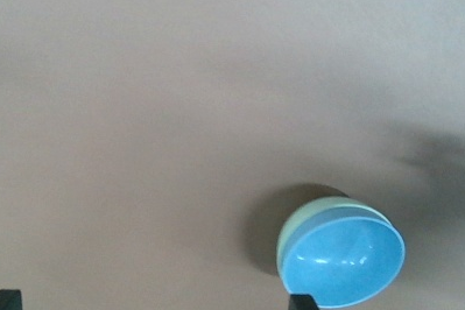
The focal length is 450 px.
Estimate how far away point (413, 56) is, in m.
0.472
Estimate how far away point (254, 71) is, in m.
0.471
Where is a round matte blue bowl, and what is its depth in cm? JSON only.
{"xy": [342, 255], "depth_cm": 52.9}
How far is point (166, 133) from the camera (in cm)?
49.3
